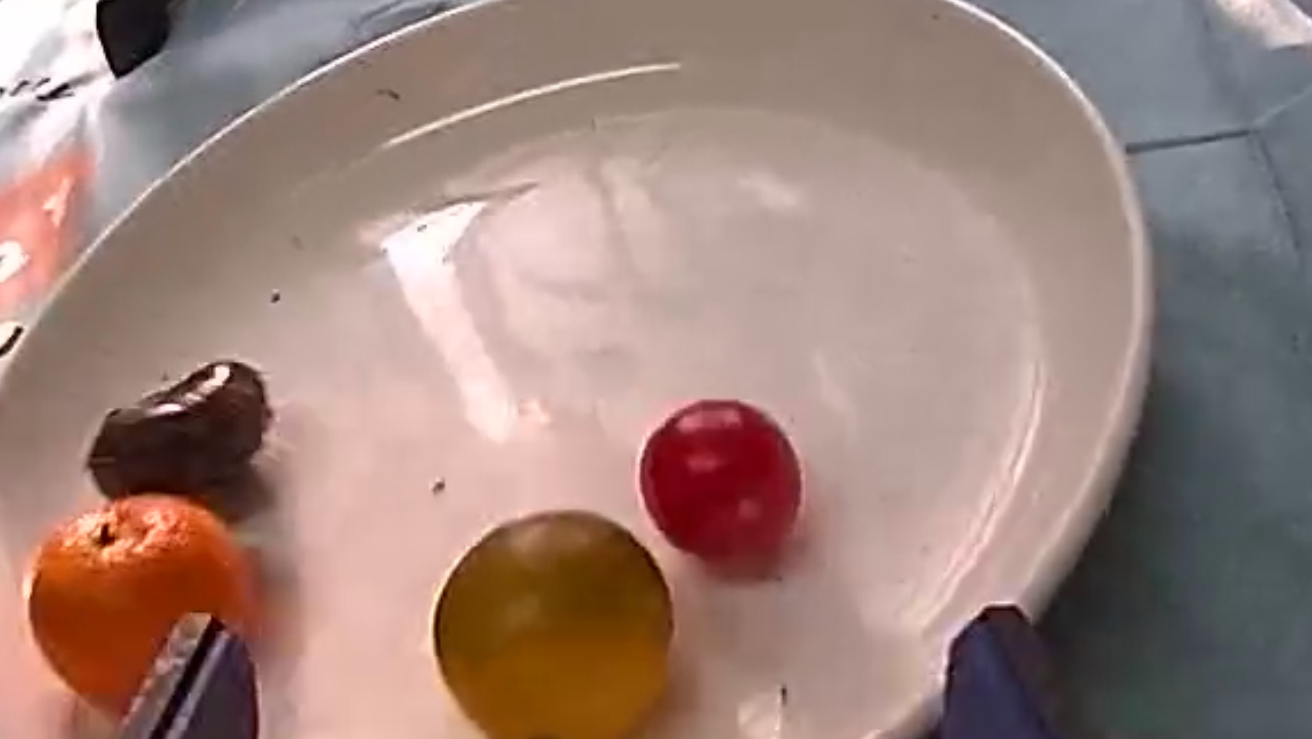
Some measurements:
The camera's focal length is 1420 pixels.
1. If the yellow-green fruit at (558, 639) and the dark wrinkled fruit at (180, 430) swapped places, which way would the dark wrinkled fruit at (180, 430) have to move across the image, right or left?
right
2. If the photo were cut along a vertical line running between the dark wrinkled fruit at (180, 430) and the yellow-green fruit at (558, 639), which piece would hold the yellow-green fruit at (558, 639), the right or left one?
right
